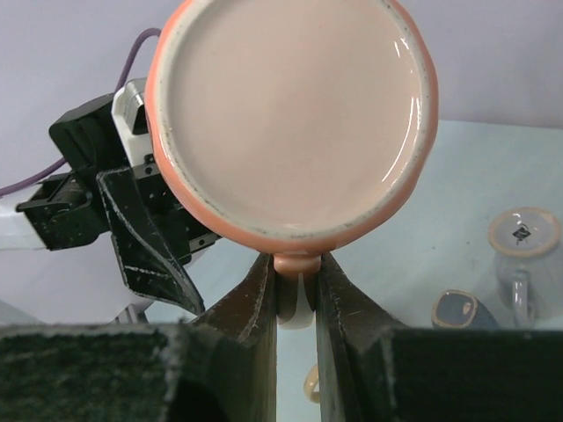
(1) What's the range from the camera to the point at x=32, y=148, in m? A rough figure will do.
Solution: 0.74 m
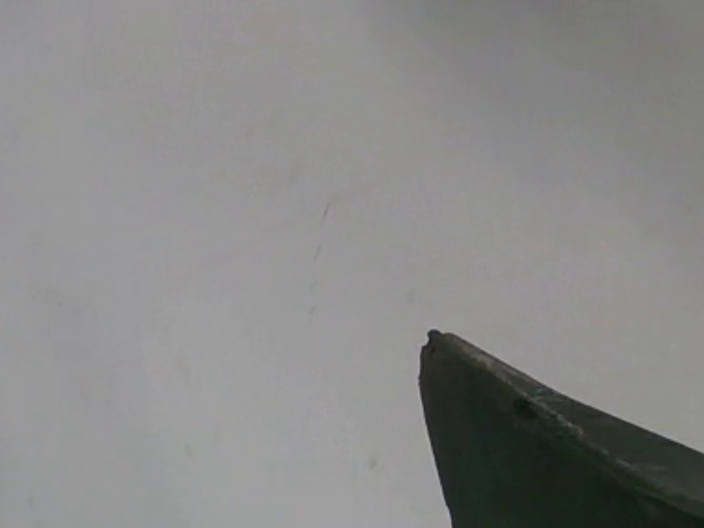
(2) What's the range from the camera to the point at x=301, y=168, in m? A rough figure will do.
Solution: 0.38 m
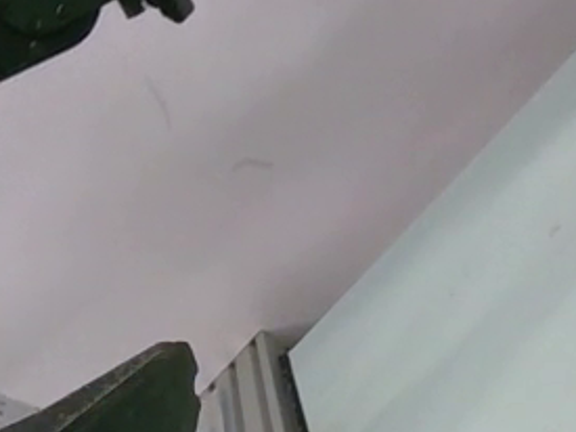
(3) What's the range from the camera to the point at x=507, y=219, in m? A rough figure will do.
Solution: 0.65 m
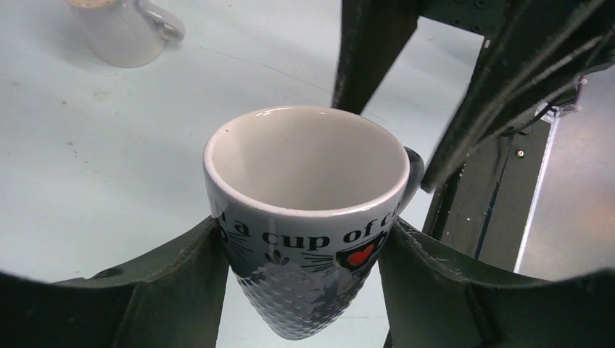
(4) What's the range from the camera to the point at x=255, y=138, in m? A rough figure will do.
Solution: 0.13 m
